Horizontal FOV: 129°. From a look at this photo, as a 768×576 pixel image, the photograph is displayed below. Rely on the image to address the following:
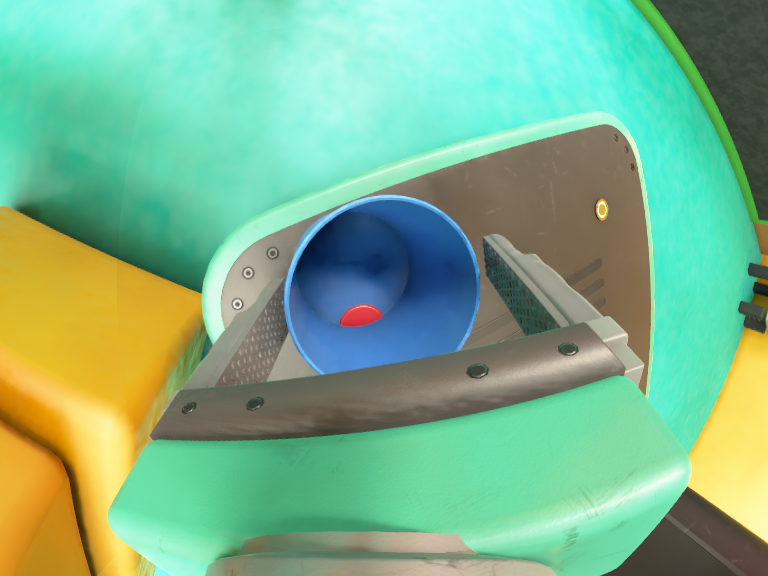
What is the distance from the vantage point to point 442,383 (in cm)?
6.6

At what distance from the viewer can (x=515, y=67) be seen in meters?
0.489

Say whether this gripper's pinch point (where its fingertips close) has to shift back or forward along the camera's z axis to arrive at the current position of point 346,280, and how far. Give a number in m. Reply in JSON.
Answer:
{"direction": "forward", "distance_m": 0.036}

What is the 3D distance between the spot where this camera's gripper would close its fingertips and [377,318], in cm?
5.4

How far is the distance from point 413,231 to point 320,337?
8.1cm

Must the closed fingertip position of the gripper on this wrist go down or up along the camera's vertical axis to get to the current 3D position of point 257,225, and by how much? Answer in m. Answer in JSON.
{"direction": "up", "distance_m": 0.034}

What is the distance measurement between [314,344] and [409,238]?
91 millimetres

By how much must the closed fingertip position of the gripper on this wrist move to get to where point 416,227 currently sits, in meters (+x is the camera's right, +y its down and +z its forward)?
(0.017, -0.027, 0.000)

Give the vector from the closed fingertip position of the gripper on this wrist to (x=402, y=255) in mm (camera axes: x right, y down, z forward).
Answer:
(12, -16, 43)

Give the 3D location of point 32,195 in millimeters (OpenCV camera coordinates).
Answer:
(-553, -145, 314)

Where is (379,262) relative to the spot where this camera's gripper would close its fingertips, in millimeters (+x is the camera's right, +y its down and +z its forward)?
(-4, -11, 40)

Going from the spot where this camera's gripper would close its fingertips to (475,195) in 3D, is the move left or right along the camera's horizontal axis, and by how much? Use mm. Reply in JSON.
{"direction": "right", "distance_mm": 68}

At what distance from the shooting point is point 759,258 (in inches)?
44.85

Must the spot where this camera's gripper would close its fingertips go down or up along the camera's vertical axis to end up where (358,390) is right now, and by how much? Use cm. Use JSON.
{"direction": "down", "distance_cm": 2.8}

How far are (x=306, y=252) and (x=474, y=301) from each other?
110 millimetres

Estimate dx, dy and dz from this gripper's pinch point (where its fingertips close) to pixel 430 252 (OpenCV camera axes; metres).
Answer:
(0.026, -0.014, 0.008)

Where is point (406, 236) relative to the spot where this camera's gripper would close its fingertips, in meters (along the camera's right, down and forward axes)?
(0.013, -0.026, 0.028)

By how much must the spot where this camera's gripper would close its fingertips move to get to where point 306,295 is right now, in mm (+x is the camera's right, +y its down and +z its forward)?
(-51, 11, 31)

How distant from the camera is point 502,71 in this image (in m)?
0.484

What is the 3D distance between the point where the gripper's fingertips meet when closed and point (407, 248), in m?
0.047
